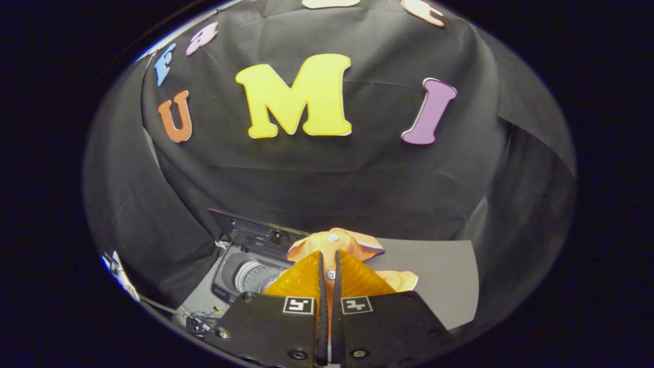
real distance point column 310, row 207 to the washing machine seen at column 245, row 271 (centimeters) ... 45
real distance point column 320, row 173 to point column 256, row 155 (centimeters) ... 27
real distance point column 291, row 97 to point column 339, row 290 (centimeters) ... 53
